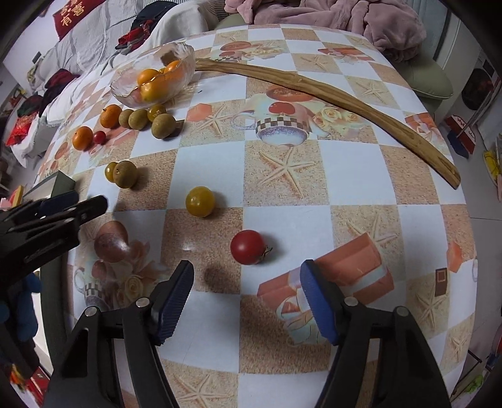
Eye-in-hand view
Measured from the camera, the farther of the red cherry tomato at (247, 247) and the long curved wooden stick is the long curved wooden stick.
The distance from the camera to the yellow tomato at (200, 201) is 5.2 inches.
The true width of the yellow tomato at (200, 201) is 0.9 inches.
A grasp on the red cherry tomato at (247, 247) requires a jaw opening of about 0.9 inches.
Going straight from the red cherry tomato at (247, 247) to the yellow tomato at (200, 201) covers 1.8 inches.
